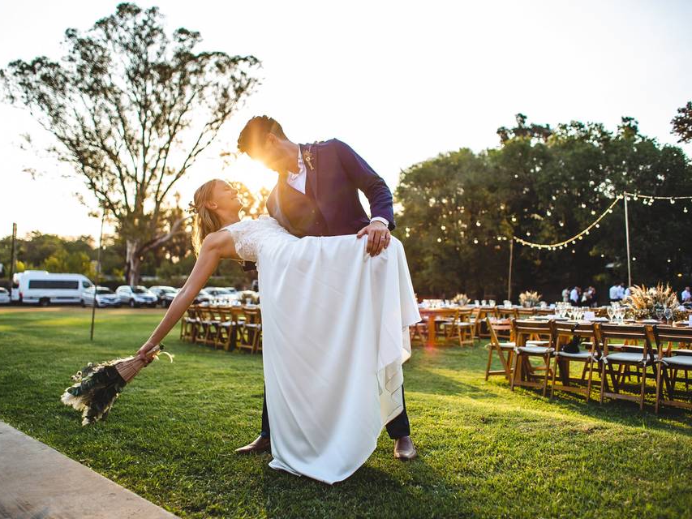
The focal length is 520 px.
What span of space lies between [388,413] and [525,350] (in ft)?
13.5

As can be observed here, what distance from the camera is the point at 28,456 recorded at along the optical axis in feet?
9.51

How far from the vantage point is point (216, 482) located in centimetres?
272

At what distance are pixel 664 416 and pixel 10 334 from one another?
506 inches

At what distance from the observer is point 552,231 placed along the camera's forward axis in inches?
1104

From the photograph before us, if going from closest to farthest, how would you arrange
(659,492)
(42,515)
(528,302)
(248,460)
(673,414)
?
(42,515), (659,492), (248,460), (673,414), (528,302)

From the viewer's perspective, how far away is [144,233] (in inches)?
1075

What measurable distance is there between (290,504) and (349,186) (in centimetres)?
172

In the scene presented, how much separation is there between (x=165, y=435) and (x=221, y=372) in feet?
11.9

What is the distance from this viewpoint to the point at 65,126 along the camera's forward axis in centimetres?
2498

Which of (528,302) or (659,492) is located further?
(528,302)

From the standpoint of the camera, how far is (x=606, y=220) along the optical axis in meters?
25.7

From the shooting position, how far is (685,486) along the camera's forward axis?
2.61 metres

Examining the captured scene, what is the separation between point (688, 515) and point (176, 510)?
223 cm

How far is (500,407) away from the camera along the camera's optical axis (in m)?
4.86

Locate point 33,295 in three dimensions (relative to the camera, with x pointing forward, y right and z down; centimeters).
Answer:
(3377, -2023, 234)

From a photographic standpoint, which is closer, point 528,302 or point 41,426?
point 41,426

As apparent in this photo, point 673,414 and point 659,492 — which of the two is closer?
point 659,492

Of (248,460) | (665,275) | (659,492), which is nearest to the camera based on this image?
(659,492)

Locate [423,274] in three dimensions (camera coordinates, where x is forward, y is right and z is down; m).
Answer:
(30.68, 4.51, 0.88)

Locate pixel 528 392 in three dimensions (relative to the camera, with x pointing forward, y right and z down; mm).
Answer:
(6379, 2215, 1620)

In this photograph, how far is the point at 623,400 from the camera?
5714mm

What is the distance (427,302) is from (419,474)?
1243cm
